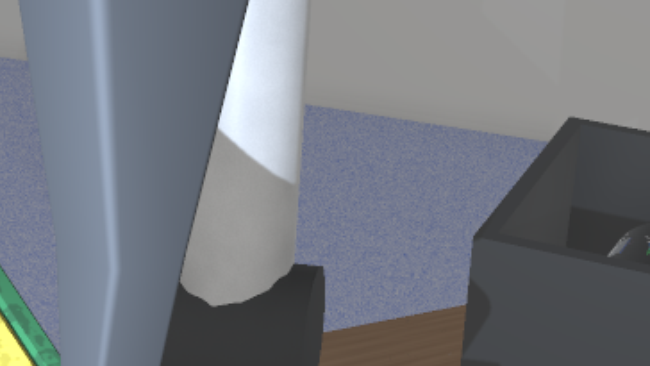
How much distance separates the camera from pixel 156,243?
About 10 inches
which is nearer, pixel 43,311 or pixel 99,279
Pixel 99,279
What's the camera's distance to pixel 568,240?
About 36 inches
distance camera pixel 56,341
About 90 inches
